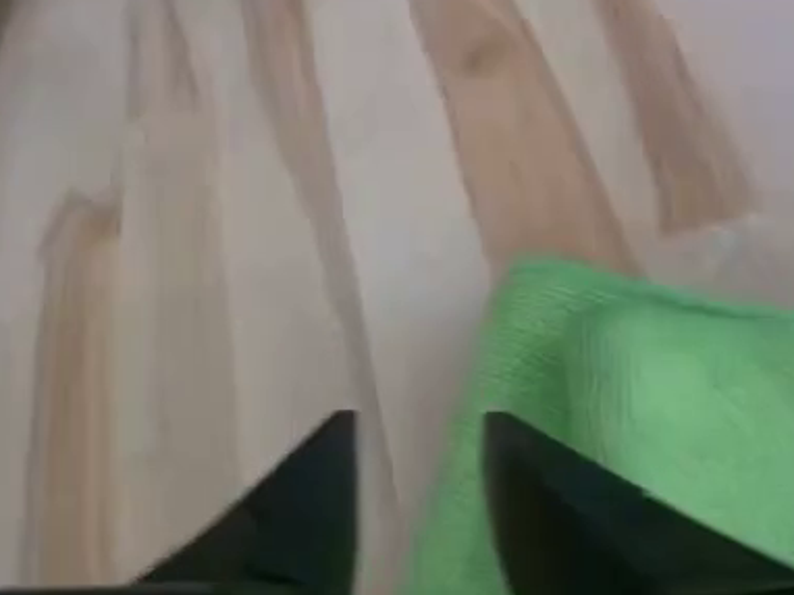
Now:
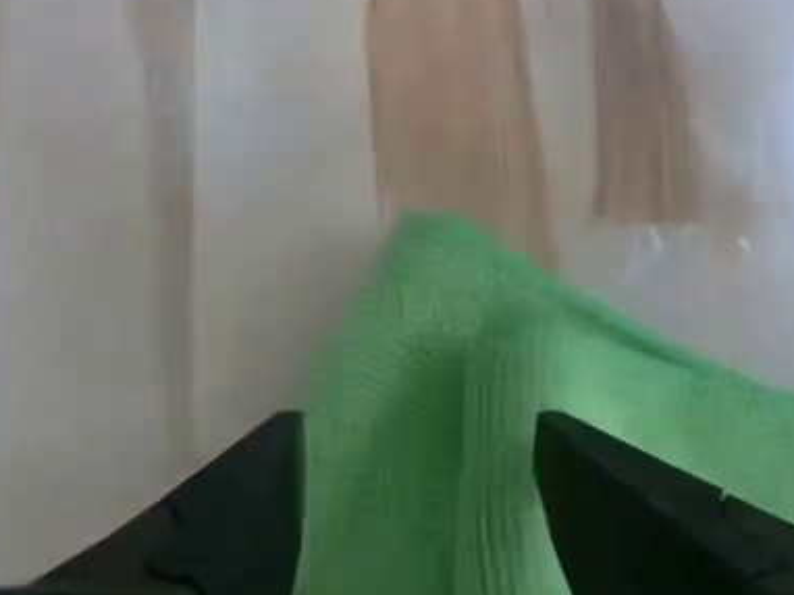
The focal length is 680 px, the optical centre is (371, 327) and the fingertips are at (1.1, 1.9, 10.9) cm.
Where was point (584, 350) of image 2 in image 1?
[661, 325]
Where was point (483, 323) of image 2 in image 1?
[573, 327]
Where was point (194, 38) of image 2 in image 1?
[341, 196]
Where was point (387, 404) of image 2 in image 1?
[516, 401]
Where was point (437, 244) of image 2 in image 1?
[533, 282]
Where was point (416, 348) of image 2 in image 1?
[527, 356]
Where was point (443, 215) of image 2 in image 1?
[537, 262]
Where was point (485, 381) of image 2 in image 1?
[579, 365]
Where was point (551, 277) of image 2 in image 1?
[635, 282]
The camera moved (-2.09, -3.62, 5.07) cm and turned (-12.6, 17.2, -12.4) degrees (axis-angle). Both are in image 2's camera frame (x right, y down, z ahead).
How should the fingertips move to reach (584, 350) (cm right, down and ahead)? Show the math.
Match in image 1: (661, 325)
Lens distortion: small
Corrected for the turn = (661, 325) rotated by (12.6, -17.2, 12.4) degrees = (455, 217)
Parallax in y = 217 - 350 = -133 px
Pixels from centre = 217 - 327 = -110 px
Depth = (focal length · move down - pixels from centre · move ahead) / parallax = (680 · (-3.62) - (-110) · 5.07) / (-133) = (-2461.6 - (-557.7)) / (-133) = -1903.9 / (-133) = 14.3 cm
Right of the camera = (x - centre x) · depth / focal length = (584 - 371) · 14.3 / 680 = 4.5 cm
Down from the camera = (y - centre y) · depth / focal length = (350 - 327) · 14.3 / 680 = 0.5 cm
Offset = (right, down, depth) - fingertips = (4.5, 0.5, 14.3) - (1.1, 1.9, 10.9) = (3.4, -1.4, 3.4) cm
Is that point where the fingertips would close? no
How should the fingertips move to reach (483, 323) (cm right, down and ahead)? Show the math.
Match in image 1: (573, 327)
Lens distortion: small
Corrected for the turn = (573, 327) rotated by (12.6, -17.2, 12.4) degrees = (377, 199)
Parallax in y = 199 - 323 = -124 px
Pixels from centre = 199 - 327 = -128 px
Depth = (focal length · move down - pixels from centre · move ahead) / parallax = (680 · (-3.62) - (-128) · 5.07) / (-124) = (-2461.6 - (-648.96)) / (-124) = -1812.64 / (-124) = 14.6 cm
Right of the camera = (x - centre x) · depth / focal length = (483 - 371) · 14.6 / 680 = 2.4 cm
Down from the camera = (y - centre y) · depth / focal length = (323 - 327) · 14.6 / 680 = -0.1 cm
Offset = (right, down, depth) - fingertips = (2.4, -0.1, 14.6) - (1.1, 1.9, 10.9) = (1.3, -2.0, 3.7) cm
Is that point where the fingertips would close? no
